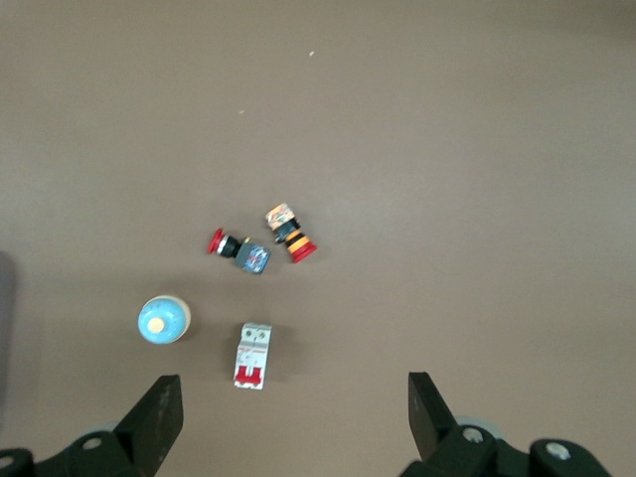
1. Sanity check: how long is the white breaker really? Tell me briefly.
Maybe 7.7 centimetres.
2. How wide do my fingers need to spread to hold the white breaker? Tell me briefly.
Maybe 3.5 centimetres.
